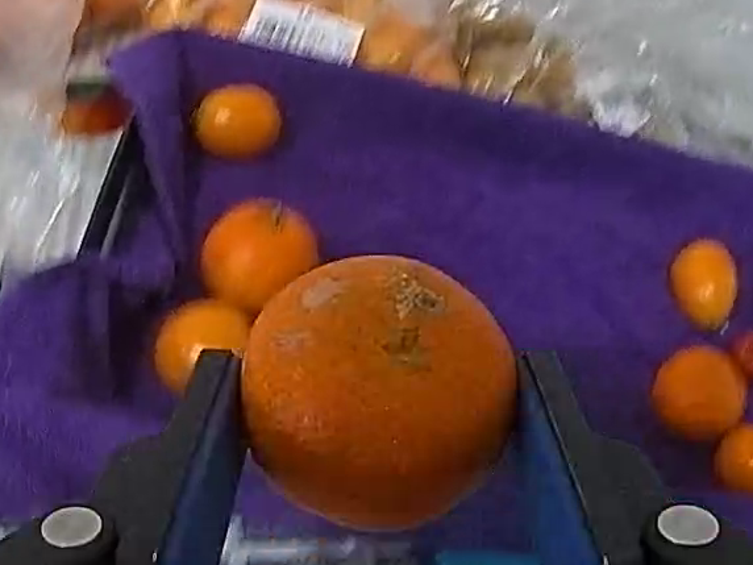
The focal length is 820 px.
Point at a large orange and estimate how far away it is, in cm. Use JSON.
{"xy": [378, 378], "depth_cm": 10.2}
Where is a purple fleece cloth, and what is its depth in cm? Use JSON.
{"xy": [554, 217], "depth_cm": 38.4}
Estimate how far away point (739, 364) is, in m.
0.33
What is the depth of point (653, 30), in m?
0.46
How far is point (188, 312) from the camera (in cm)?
25.4
